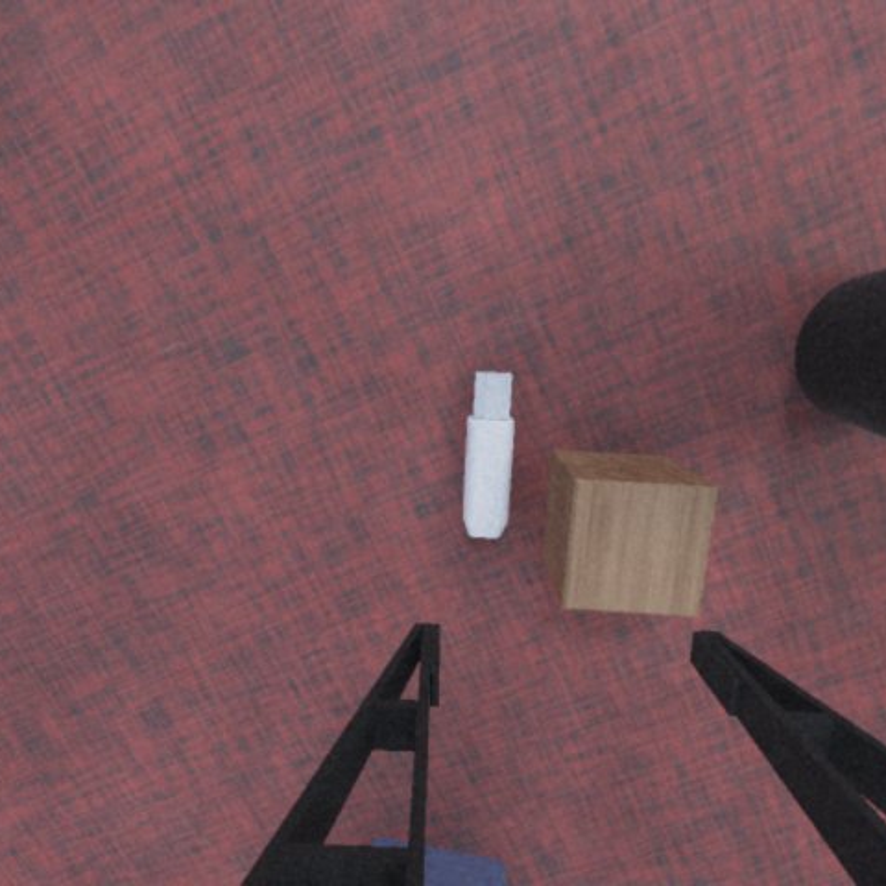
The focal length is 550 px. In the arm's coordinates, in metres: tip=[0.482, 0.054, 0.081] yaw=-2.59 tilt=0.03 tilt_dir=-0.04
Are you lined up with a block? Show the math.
Block: pixel (628, 532)
Spot straight below the gripper: (521, 520)
Error right in the image ≈ 0.026 m
Error up in the image ≈ 0.011 m, after correcting for the viewing angle (in raw pixels, the point is below the landing spot)
Image right, in the arm's axes = (cos(yaw), sin(yaw)) = (cos(-2.59), sin(-2.59)) = (-0.852, -0.524)
Image up, in the arm's axes = (-sin(yaw), cos(yaw)) = (0.524, -0.852)
Move = error right * image right + error up * image up = 0.026 * (-0.852, -0.524) + 0.011 * (0.524, -0.852) = (-0.016, -0.023) m
New position = tip + move = (0.482, 0.054) + (-0.016, -0.023) = (0.466, 0.031) m
Distance to move = sqrt((-0.016)^2 + (-0.023)^2) = 0.028 m
Lined up (within 0.02 m)? 0.028 >= 0.02, so no
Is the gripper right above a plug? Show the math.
Plug: pixel (488, 456)
Spot straight below the gripper: (521, 520)
Error right in the image ≈ -0.013 m
Error up in the image ≈ 0.026 m
Image right, in the arm's axes = (cos(yaw), sin(yaw)) = (cos(-2.59), sin(-2.59)) = (-0.852, -0.524)
Image up, in the arm's axes = (-sin(yaw), cos(yaw)) = (0.524, -0.852)
Move = error right * image right + error up * image up = -0.013 * (-0.852, -0.524) + 0.026 * (0.524, -0.852) = (0.025, -0.015) m
New position = tip + move = (0.482, 0.054) + (0.025, -0.015) = (0.507, 0.039) m
Distance to move = sqrt(0.025^2 + (-0.015)^2) = 0.029 m
Lined up (within 0.02 m)? 0.029 >= 0.02, so no
